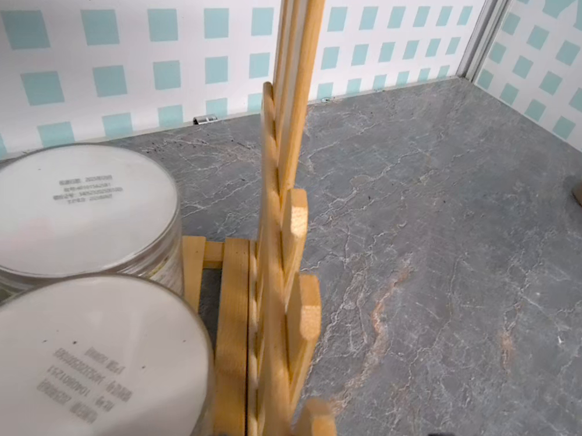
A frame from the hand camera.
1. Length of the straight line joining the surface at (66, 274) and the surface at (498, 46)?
Roughly 82.5 centimetres.
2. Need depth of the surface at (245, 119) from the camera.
Roughly 49.5 centimetres.
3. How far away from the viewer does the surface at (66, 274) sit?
Roughly 15.7 centimetres.
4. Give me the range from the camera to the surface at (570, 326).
Roughly 33.2 centimetres.
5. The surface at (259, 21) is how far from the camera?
Roughly 49.2 centimetres.
